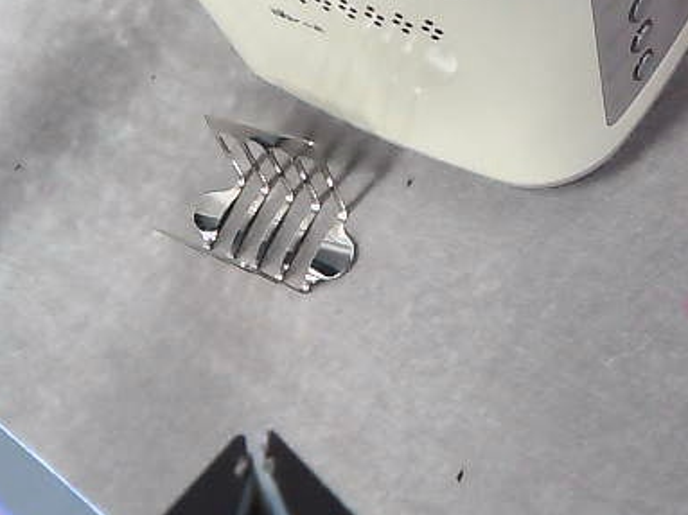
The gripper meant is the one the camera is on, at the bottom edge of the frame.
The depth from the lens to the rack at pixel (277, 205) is forty-nine centimetres.
